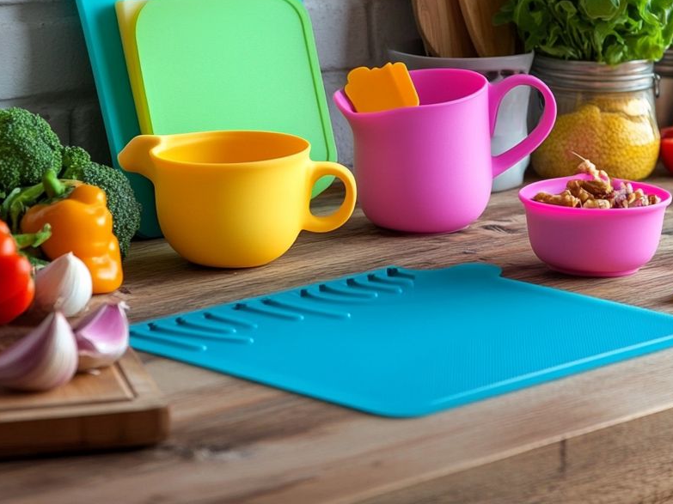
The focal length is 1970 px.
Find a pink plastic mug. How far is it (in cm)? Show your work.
Location: (437, 149)
Opposite edges: (360, 200), (542, 81)
Apparent size = sqrt((542 - 360)^2 + (200 - 81)^2) = 217 px
True size: about 16.6 cm
Depth = focal length * true size / apparent size = 1970 * 16.6 / 217 = 150.7 cm
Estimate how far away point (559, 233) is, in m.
1.38
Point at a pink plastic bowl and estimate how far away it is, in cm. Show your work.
Location: (593, 232)
Opposite edges: (526, 225), (660, 239)
Apparent size = sqrt((660 - 526)^2 + (239 - 225)^2) = 135 px
True size: about 9.4 cm
Depth = focal length * true size / apparent size = 1970 * 9.4 / 135 = 137.2 cm
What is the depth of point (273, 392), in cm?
117.9
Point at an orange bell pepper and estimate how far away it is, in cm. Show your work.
Location: (78, 229)
Opposite edges: (44, 176), (119, 286)
Apparent size = sqrt((119 - 44)^2 + (286 - 176)^2) = 133 px
True size: about 9.1 cm
Depth = focal length * true size / apparent size = 1970 * 9.1 / 133 = 134.8 cm
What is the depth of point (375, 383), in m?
1.19
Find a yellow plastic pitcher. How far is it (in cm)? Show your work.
Location: (234, 192)
Opposite edges: (122, 166), (351, 209)
Apparent size = sqrt((351 - 122)^2 + (209 - 166)^2) = 233 px
True size: about 16.6 cm
Depth = focal length * true size / apparent size = 1970 * 16.6 / 233 = 140.4 cm
